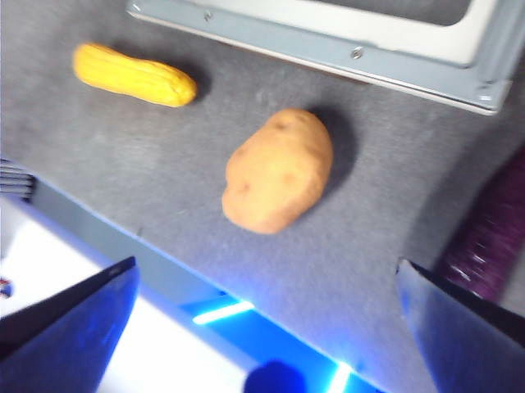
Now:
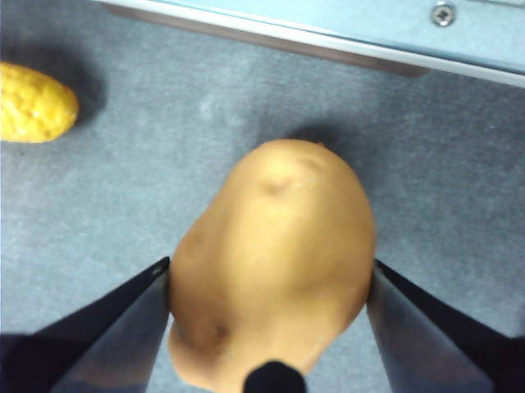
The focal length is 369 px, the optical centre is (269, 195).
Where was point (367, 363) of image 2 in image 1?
[322, 243]
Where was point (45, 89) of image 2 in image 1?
[183, 79]
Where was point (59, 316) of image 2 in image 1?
[168, 202]
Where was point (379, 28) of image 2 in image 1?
[328, 57]
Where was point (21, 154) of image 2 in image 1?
[164, 113]
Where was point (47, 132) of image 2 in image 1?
[180, 100]
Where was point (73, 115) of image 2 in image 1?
[194, 94]
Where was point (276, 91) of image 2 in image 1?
[296, 89]
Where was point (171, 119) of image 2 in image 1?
[241, 100]
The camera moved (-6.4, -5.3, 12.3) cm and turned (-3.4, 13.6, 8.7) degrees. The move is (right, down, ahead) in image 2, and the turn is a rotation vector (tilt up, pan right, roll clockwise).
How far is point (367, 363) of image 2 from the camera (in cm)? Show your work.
In image 1: (322, 243)
Lens distortion: small
With the camera's turn undone = (322, 243) rotated by (3.4, -13.6, -8.7) degrees = (239, 219)
Parallax in y = 219 - 363 = -144 px
Pixels from centre = 219 - 195 = 24 px
Depth = (focal length * move down - pixels from centre * move ahead) / parallax = (369 * (-5.3) - 24 * 12.3) / (-144) = (-1955.7 - 295.2) / (-144) = -2250.9 / (-144) = 15.6 cm
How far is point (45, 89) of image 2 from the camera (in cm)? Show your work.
In image 1: (183, 79)
Lens distortion: small
With the camera's turn undone = (183, 79) rotated by (3.4, -13.6, -8.7) degrees = (59, 65)
Parallax in y = 65 - 89 = -24 px
Pixels from centre = 65 - 195 = -130 px
Depth = (focal length * move down - pixels from centre * move ahead) / parallax = (369 * (-5.3) - (-130) * 12.3) / (-24) = (-1955.7 - (-1599)) / (-24) = -356.7 / (-24) = 14.9 cm
